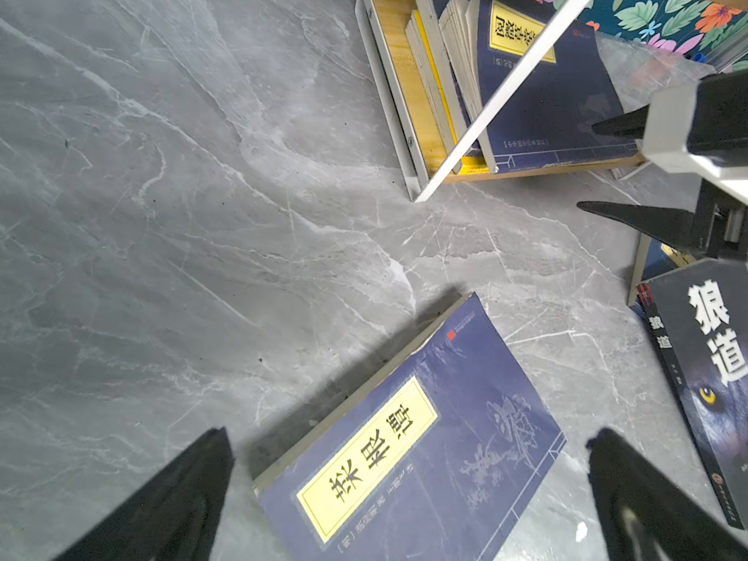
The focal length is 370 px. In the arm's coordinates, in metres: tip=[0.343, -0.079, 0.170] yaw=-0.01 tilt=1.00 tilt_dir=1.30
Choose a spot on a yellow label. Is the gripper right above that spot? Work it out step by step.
Yellow label: at (336, 491)
Spot straight below the gripper: (318, 452)
Offset right in the image ≈ 0.013 m
Offset up in the image ≈ -0.019 m
Image right, in the arm's axes = (cos(yaw), sin(yaw)) = (cos(-0.01), sin(-0.01)) = (1.000, -0.010)
Image up, in the arm's axes = (-sin(yaw), cos(yaw)) = (0.010, 1.000)
Move = offset right × image right + offset up × image up = 0.013 × (1.000, -0.010) + (-0.019) × (0.010, 1.000) = (0.013, -0.019) m
New position = tip + move = (0.343, -0.079) + (0.013, -0.019) = (0.356, -0.098) m
Distance to move = √(0.013² + (-0.019)²) = 0.023 m
Lined up (within 0.02 m)? 0.023 ≥ 0.02, so no
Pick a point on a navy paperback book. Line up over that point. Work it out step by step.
Navy paperback book: at (541, 132)
Spot straight below the gripper: (318, 452)
Offset right in the image ≈ 0.144 m
Offset up in the image ≈ 0.210 m
Image right, in the arm's axes = (cos(yaw), sin(yaw)) = (cos(-0.01), sin(-0.01)) = (1.000, -0.010)
Image up, in the arm's axes = (-sin(yaw), cos(yaw)) = (0.010, 1.000)
Move = offset right × image right + offset up × image up = 0.144 × (1.000, -0.010) + 0.210 × (0.010, 1.000) = (0.146, 0.209) m
New position = tip + move = (0.343, -0.079) + (0.146, 0.209) = (0.489, 0.130) m
Distance to move = √(0.146² + 0.209²) = 0.255 m
Lined up before moving (within 0.02 m)? 0.255 ≥ 0.02, so no
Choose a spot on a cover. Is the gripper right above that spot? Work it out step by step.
Cover: at (417, 482)
Spot straight below the gripper: (318, 452)
Offset right in the image ≈ 0.066 m
Offset up in the image ≈ -0.017 m
Image right, in the arm's axes = (cos(yaw), sin(yaw)) = (cos(-0.01), sin(-0.01)) = (1.000, -0.010)
Image up, in the arm's axes = (-sin(yaw), cos(yaw)) = (0.010, 1.000)
Move = offset right × image right + offset up × image up = 0.066 × (1.000, -0.010) + (-0.017) × (0.010, 1.000) = (0.066, -0.018) m
New position = tip + move = (0.343, -0.079) + (0.066, -0.018) = (0.409, -0.097) m
Distance to move = √(0.066² + (-0.018)²) = 0.068 m
Lined up (within 0.02 m)? 0.068 ≥ 0.02, so no
